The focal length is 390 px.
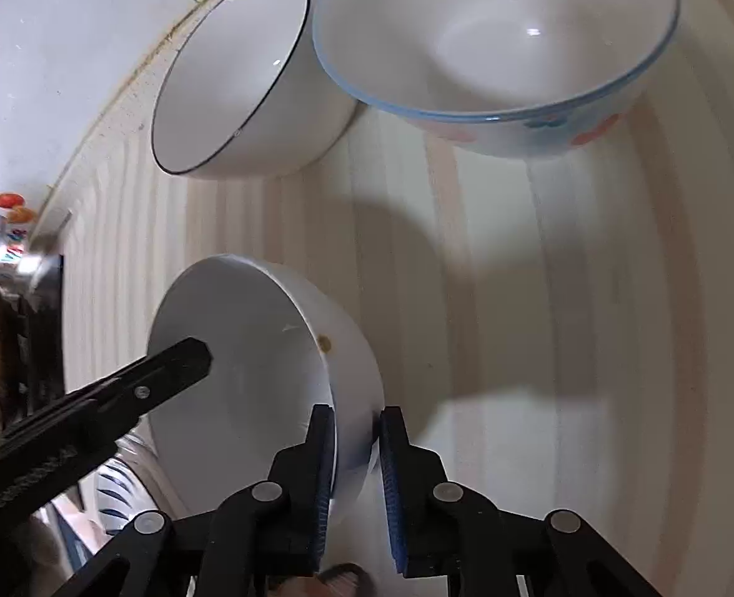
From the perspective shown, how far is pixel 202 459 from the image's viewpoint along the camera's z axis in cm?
15.7

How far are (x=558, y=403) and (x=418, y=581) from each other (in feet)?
0.325

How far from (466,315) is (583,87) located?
0.326 feet

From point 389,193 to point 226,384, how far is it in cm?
11.4

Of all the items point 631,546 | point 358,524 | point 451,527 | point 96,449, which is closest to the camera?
point 451,527

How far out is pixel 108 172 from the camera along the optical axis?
1.138 feet

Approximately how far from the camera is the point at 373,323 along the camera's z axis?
0.155m

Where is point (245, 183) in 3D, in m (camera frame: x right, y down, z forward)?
(-0.068, -0.066, 0.204)

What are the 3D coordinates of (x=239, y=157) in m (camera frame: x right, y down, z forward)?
(-0.047, -0.053, 0.131)

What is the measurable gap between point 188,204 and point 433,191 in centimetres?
17.5

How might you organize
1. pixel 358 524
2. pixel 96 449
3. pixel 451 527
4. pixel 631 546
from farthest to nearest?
pixel 358 524, pixel 96 449, pixel 631 546, pixel 451 527

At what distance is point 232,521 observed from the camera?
0.204 ft

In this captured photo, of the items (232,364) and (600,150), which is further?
(232,364)

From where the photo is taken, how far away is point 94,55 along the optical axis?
208 millimetres

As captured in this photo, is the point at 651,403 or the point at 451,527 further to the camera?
the point at 651,403

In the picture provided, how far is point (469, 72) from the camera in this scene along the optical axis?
0.447ft

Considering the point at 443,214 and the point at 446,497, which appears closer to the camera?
the point at 446,497

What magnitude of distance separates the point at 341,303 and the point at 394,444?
0.080m

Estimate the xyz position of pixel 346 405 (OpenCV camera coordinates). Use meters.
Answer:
(-0.006, 0.031, 0.108)

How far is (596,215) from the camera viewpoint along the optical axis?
0.110 m

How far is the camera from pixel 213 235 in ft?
0.713

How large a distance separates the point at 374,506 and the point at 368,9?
20.0 centimetres

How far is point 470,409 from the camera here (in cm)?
13.1
